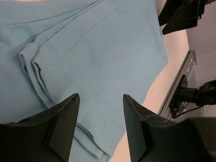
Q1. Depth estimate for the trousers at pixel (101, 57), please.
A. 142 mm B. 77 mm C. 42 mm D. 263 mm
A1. D.

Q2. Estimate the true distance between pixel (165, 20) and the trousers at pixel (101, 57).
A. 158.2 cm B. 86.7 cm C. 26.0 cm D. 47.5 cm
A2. C.

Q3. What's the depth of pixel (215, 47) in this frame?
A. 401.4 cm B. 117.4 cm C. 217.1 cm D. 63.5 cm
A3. D.

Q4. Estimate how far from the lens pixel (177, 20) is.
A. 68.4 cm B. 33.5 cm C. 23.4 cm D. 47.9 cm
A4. B.

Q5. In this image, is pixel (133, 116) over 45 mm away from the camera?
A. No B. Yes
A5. B.

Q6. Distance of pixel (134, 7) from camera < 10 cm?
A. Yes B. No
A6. B.

